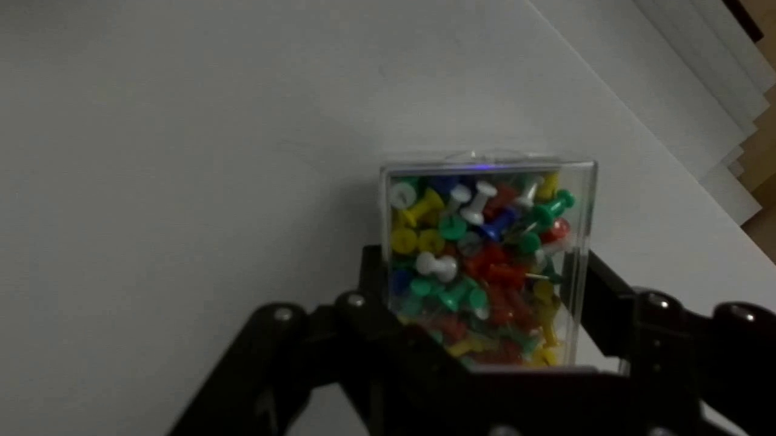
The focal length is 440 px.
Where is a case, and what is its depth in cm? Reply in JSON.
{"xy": [488, 211], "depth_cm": 15.2}
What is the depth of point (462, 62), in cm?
15.2
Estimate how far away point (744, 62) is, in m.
0.301
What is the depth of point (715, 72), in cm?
29.8
